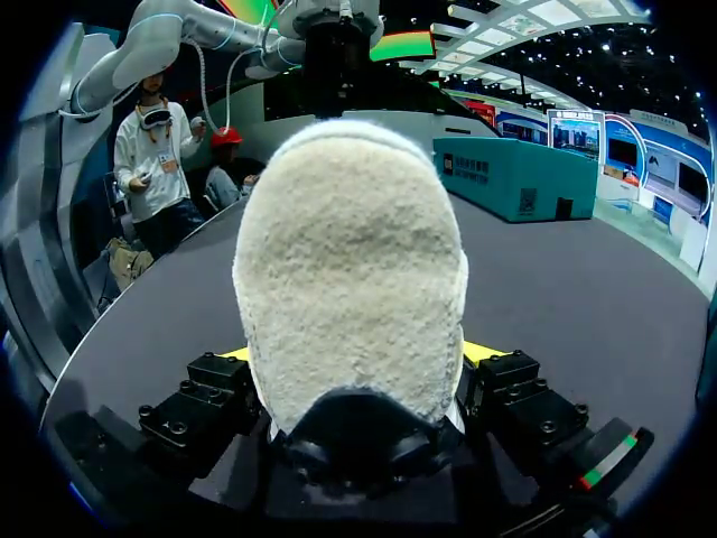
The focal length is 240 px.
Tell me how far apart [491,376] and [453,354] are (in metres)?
0.02

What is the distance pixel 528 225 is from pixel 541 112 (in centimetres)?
689.4

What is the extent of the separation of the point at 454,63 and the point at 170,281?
627.8cm

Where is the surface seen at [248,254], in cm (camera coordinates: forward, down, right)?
(6.0, -0.1, -3.2)

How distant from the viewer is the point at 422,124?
2290 mm

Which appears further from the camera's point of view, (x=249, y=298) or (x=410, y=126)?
(x=410, y=126)

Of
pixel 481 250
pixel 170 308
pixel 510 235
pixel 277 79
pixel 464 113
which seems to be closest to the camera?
pixel 170 308

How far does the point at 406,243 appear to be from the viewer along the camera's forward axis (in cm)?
5.9

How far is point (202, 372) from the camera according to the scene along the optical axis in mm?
63

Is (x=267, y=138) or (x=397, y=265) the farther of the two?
(x=267, y=138)

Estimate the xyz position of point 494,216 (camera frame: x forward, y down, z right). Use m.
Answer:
(0.373, -0.073, 0.231)

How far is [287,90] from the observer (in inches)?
77.67

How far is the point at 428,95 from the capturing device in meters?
2.18

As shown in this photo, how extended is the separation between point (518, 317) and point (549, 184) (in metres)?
0.32

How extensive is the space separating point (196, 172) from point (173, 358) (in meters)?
2.63

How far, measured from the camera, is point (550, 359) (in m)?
0.11

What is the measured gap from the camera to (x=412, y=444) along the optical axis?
4.9cm

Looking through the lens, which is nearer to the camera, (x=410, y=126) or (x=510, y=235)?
(x=510, y=235)

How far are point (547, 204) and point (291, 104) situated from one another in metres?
2.53

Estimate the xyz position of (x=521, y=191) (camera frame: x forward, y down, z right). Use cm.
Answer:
(31.6, -11.0, 25.7)

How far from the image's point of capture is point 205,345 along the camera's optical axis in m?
0.15

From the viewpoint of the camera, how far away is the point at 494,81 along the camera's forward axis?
3918mm

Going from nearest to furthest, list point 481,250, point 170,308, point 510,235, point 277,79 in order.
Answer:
point 170,308 → point 481,250 → point 510,235 → point 277,79
